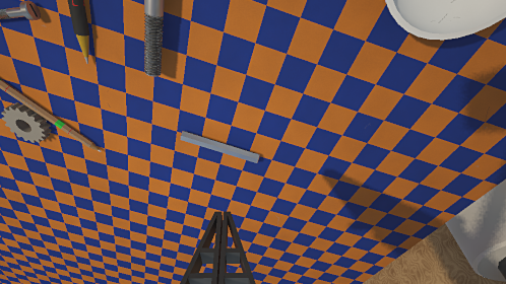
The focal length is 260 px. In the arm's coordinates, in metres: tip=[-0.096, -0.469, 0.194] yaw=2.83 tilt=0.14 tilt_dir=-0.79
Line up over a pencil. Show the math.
Pencil: pixel (38, 109)
Where the gripper would land: (246, 113)
Offset right in the picture ≈ -0.188 m
Offset up in the picture ≈ -0.004 m
Picture right, in the arm's axes = (cos(yaw), sin(yaw)) = (cos(2.83), sin(2.83)) = (-0.952, 0.307)
Picture up, in the arm's axes = (-sin(yaw), cos(yaw)) = (-0.307, -0.952)
Move = offset right × picture right + offset up × picture up = -0.188 × (-0.952, 0.307) + (-0.004) × (-0.307, -0.952) = (0.180, -0.054) m
Goal = tip + move = (-0.096, -0.469) + (0.180, -0.054) = (0.084, -0.523) m
Length of the move = √(0.180² + (-0.054)²) = 0.188 m
Lined up already (within 0.02 m)? 0.188 ≥ 0.02, so no
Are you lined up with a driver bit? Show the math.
Driver bit: pixel (219, 146)
Where the gripper would land: (246, 113)
Offset right in the picture ≈ -0.022 m
Offset up in the picture ≈ -0.031 m
Picture right, in the arm's axes = (cos(yaw), sin(yaw)) = (cos(2.83), sin(2.83)) = (-0.952, 0.307)
Picture up, in the arm's axes = (-sin(yaw), cos(yaw)) = (-0.307, -0.952)
Move = offset right × picture right + offset up × picture up = -0.022 × (-0.952, 0.307) + (-0.031) × (-0.307, -0.952) = (0.030, 0.023) m
Goal = tip + move = (-0.096, -0.469) + (0.030, 0.023) = (-0.066, -0.446) m
Length of the move = √(0.030² + 0.023²) = 0.038 m
Lined up (within 0.02 m)? 0.038 ≥ 0.02, so no
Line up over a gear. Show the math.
Gear: pixel (21, 128)
Where the gripper would land: (246, 113)
Offset right in the picture ≈ -0.216 m
Offset up in the picture ≈ -0.024 m
Picture right, in the arm's axes = (cos(yaw), sin(yaw)) = (cos(2.83), sin(2.83)) = (-0.952, 0.307)
Picture up, in the arm's axes = (-sin(yaw), cos(yaw)) = (-0.307, -0.952)
Move = offset right × picture right + offset up × picture up = -0.216 × (-0.952, 0.307) + (-0.024) × (-0.307, -0.952) = (0.213, -0.043) m
Goal = tip + move = (-0.096, -0.469) + (0.213, -0.043) = (0.117, -0.512) m
Length of the move = √(0.213² + (-0.043)²) = 0.217 m
Lined up already (within 0.02 m)? 0.217 ≥ 0.02, so no
